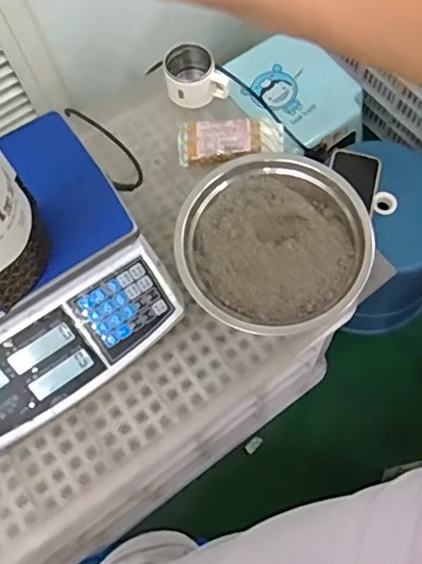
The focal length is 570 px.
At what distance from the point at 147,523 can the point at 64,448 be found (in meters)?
0.34

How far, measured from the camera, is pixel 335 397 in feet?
3.33

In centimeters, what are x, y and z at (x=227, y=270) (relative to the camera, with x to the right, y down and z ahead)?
(2.0, -1.3, 64.2)

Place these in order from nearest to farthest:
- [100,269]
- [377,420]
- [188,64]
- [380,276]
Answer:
[100,269] → [380,276] → [188,64] → [377,420]

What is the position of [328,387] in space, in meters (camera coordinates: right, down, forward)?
(0.213, 0.188, 1.018)

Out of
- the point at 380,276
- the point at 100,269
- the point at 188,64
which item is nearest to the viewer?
the point at 100,269

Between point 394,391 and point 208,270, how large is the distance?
1.745 ft

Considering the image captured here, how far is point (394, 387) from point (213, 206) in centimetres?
55.1

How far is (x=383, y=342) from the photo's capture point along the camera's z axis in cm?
103.2

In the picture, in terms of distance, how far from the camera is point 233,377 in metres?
0.65

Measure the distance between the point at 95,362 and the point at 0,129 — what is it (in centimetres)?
50.7

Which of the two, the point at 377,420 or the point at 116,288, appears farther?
the point at 377,420

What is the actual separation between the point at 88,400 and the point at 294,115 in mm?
587

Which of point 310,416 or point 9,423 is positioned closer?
point 9,423

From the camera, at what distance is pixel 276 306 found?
0.63m

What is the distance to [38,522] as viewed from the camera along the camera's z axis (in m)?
0.61

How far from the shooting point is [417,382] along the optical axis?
1.01 meters

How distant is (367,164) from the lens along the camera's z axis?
2.812ft

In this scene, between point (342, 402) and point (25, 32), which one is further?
point (342, 402)

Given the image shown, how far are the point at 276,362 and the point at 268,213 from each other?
0.17 meters

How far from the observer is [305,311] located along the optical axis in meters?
0.63

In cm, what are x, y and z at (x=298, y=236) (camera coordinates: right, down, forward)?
(9.8, -5.1, 62.1)

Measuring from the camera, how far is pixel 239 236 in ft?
2.11
